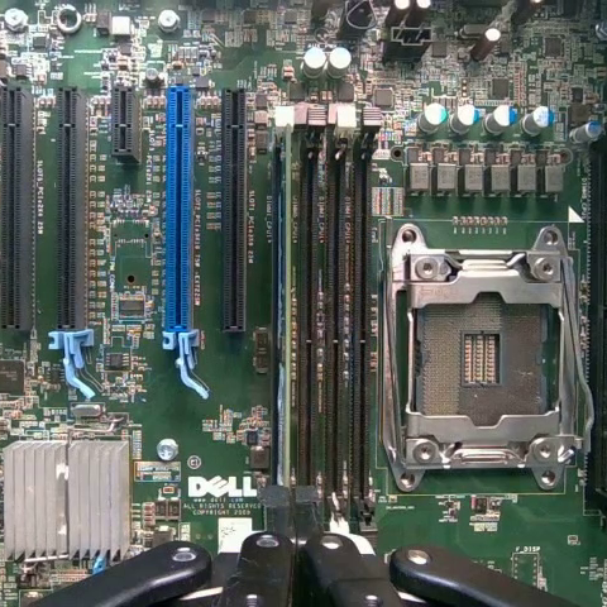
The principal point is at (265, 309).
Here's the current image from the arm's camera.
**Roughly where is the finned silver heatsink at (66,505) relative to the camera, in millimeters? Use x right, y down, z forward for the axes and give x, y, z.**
-74, 73, 184

